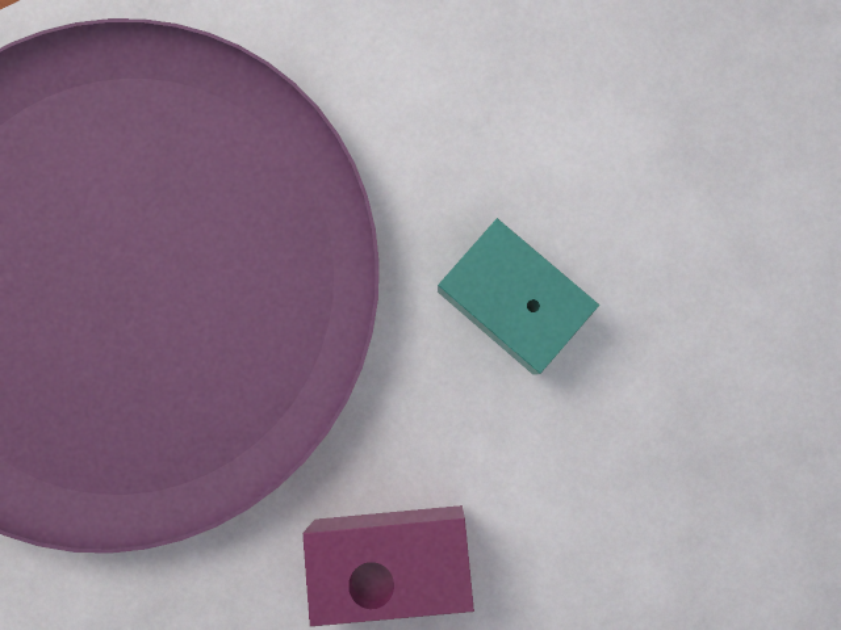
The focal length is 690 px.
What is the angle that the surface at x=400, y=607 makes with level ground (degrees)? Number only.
0
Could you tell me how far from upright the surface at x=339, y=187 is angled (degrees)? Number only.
65
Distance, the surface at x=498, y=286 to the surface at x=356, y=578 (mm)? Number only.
151
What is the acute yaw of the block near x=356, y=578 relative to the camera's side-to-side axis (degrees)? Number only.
5
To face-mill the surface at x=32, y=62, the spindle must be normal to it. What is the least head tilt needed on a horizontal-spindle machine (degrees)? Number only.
57
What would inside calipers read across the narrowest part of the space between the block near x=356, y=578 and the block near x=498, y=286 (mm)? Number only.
74
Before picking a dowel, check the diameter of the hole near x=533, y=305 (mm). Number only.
6
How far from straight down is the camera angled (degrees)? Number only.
6
